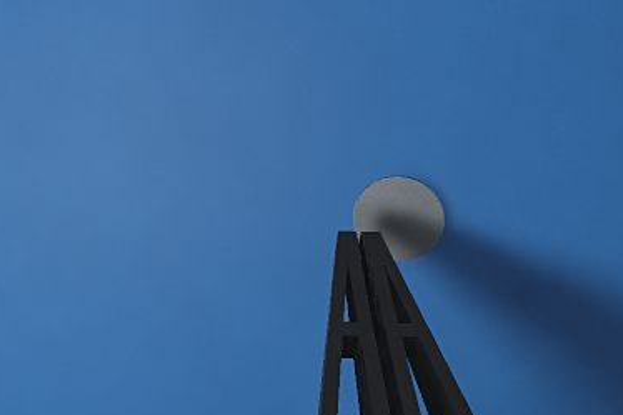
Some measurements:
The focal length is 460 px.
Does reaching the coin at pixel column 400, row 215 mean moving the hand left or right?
Right.
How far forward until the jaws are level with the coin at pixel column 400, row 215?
0.01 m.
